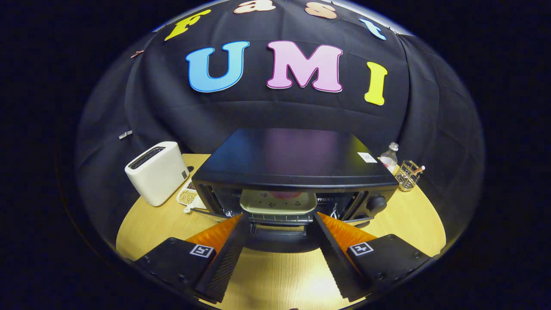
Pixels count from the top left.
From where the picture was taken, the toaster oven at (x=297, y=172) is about 188mm away.
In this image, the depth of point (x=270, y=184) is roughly 168mm.
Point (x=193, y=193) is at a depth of 347mm.
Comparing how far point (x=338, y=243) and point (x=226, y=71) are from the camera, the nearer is point (x=338, y=243).
